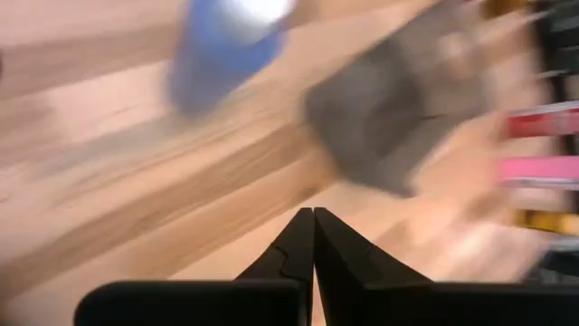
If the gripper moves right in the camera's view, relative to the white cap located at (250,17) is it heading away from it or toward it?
Away from it
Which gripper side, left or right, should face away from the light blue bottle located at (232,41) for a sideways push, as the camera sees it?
Right
